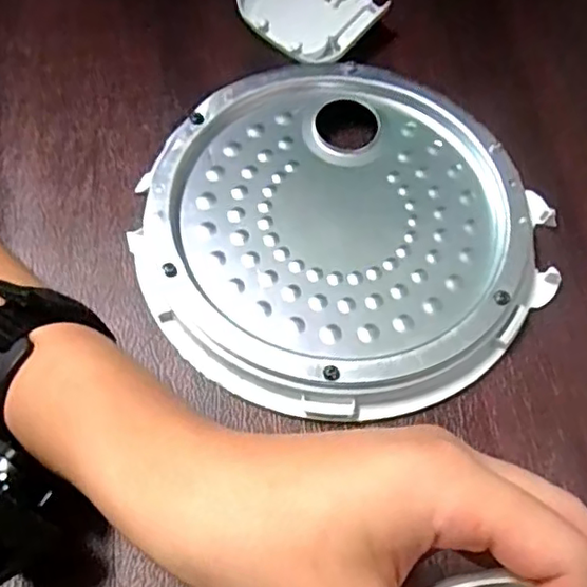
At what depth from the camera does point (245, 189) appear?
0.35m

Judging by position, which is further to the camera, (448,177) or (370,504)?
(448,177)

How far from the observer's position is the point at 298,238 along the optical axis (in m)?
0.34

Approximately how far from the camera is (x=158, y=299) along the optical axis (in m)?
0.32

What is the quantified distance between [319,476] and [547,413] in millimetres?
180

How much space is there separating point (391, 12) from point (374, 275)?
0.18 metres

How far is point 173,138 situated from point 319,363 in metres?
0.14

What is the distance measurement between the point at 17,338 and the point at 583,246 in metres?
0.28

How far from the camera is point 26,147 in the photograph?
383 mm

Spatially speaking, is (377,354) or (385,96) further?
(385,96)

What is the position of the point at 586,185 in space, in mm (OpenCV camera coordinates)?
(163, -59, 383)

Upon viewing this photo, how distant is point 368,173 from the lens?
363 mm

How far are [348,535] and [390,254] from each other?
0.19 metres

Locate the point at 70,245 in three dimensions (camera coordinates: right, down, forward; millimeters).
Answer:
(-112, -23, 354)

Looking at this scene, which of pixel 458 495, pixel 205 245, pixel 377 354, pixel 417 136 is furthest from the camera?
pixel 417 136

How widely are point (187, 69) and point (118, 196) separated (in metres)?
0.10

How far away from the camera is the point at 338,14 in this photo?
1.395 feet

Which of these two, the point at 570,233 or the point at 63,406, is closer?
the point at 63,406

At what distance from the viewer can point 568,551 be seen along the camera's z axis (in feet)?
0.54

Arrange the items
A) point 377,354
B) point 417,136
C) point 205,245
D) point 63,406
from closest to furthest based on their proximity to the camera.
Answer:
1. point 63,406
2. point 377,354
3. point 205,245
4. point 417,136

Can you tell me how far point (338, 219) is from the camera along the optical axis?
13.63 inches

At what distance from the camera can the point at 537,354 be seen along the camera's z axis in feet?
1.08

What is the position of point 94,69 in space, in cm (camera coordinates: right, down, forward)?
(-11.6, -12.9, 42.3)
